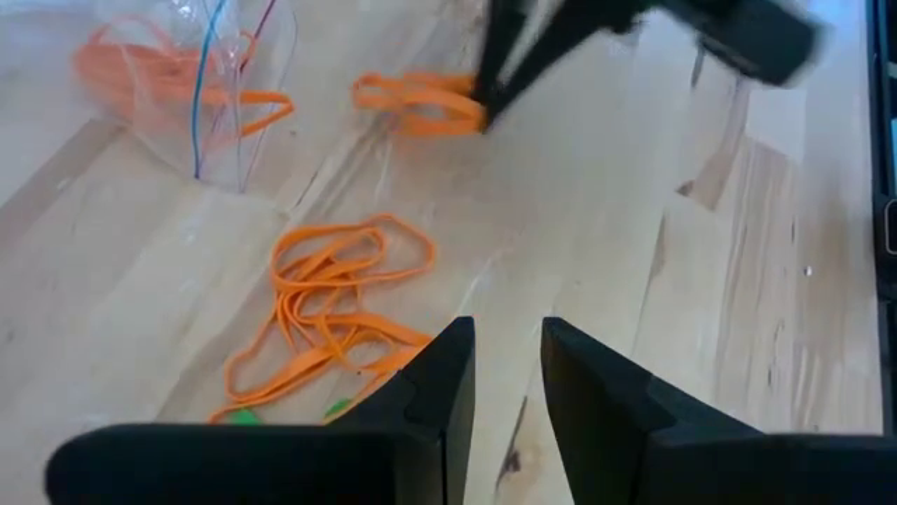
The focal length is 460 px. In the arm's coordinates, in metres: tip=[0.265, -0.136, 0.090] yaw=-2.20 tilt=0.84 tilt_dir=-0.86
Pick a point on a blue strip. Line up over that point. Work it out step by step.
Blue strip: at (194, 138)
Where the gripper would land: (421, 398)
Offset right in the image: about -0.115 m
Offset up in the image: about 0.115 m
Image right, in the arm's axes = (cos(yaw), sin(yaw)) = (cos(-2.20), sin(-2.20)) = (-0.589, -0.808)
Image up, in the arm's axes = (-sin(yaw), cos(yaw)) = (0.808, -0.589)
Move = offset right * image right + offset up * image up = -0.115 * (-0.589, -0.808) + 0.115 * (0.808, -0.589) = (0.161, 0.025) m
New position = tip + move = (0.265, -0.136) + (0.161, 0.025) = (0.426, -0.111) m
Length of the move = sqrt(0.161^2 + 0.025^2) = 0.163 m
Lined up before moving (within 0.02 m)? 0.163 >= 0.02, so no
